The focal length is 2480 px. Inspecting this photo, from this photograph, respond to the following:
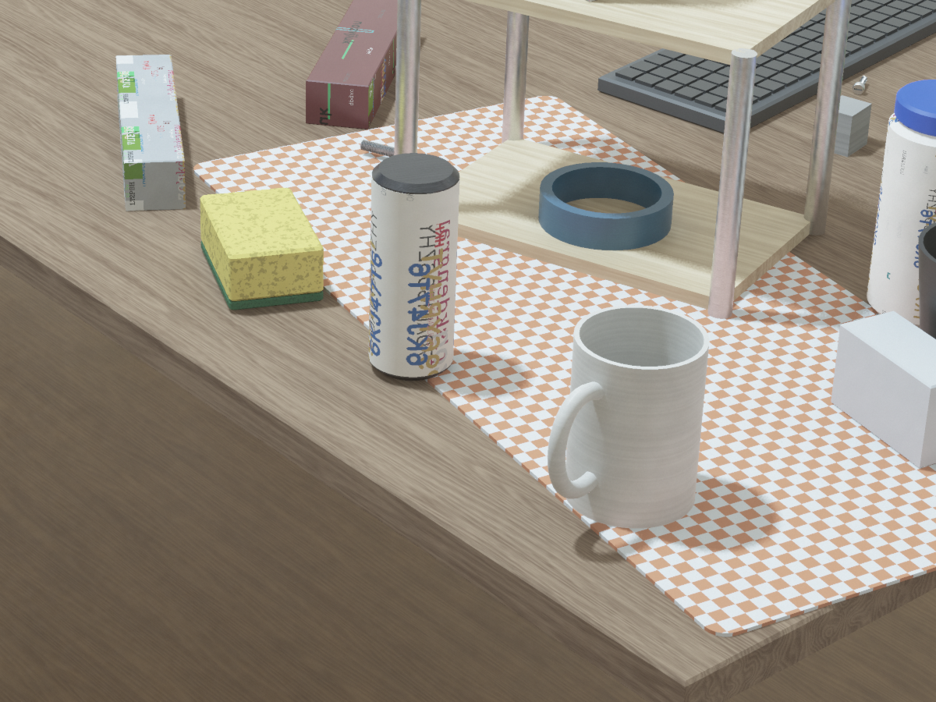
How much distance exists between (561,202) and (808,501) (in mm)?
350

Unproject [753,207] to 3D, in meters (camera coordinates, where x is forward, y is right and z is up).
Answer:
(1.754, 0.201, 0.101)

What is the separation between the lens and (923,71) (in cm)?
202.5

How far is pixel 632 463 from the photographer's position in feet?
4.52

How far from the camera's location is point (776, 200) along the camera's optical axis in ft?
5.89

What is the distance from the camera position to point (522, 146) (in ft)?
6.02

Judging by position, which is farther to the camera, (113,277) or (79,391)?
(79,391)

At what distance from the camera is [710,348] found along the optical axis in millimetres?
1589

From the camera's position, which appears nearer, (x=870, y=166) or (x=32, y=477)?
(x=870, y=166)

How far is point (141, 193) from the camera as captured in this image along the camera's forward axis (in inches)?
68.34

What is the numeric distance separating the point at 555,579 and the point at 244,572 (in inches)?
57.36

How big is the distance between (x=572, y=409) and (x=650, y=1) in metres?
0.38

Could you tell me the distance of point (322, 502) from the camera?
2.91 m

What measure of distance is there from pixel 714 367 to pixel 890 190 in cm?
16.3

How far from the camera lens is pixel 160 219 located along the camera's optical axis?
173.2 cm

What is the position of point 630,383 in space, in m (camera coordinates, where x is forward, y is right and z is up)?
(1.353, 0.089, -0.018)

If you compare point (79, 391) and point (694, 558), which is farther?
point (79, 391)

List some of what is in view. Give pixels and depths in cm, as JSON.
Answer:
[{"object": "can", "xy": [413, 265], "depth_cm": 149.5}, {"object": "mug", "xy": [632, 417], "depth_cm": 136.3}]
